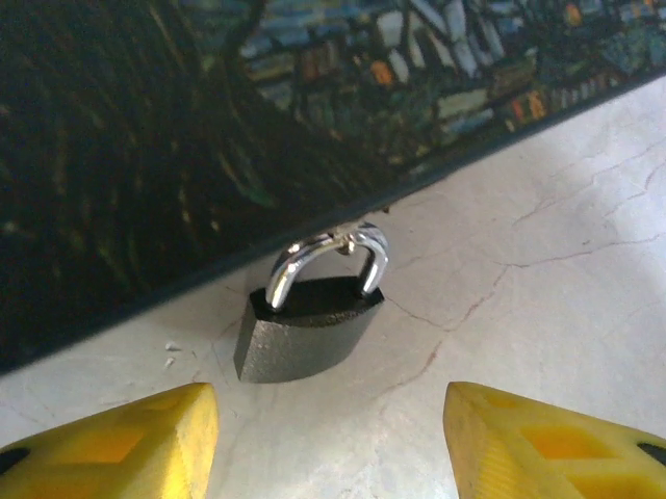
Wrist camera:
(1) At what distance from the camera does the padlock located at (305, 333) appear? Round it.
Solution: 9 centimeters
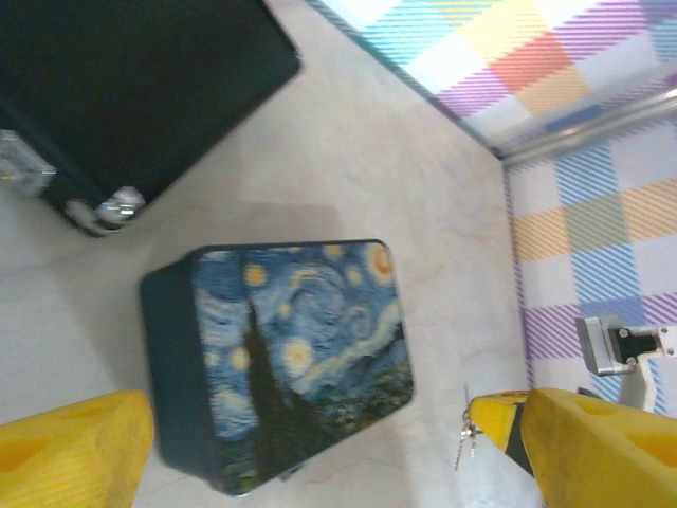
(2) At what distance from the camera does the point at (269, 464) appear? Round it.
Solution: 22 centimeters
